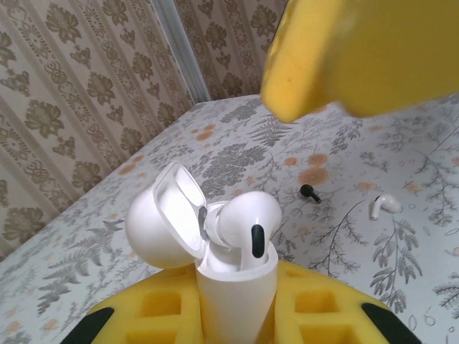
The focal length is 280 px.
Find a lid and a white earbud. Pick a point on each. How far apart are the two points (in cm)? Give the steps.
Lid: pixel (181, 202), depth ~ 8.3 cm
White earbud: pixel (386, 202), depth ~ 28.1 cm
Offset in the image plane ~ 17.3 cm
Depth offset = 28.1 - 8.3 = 19.8 cm
Total distance = sqrt(offset in the image plane**2 + depth offset**2) = sqrt(17.3**2 + 19.8**2) = 26.3 cm
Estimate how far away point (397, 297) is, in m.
0.213
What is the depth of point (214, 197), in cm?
40.7
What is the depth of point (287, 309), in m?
0.064
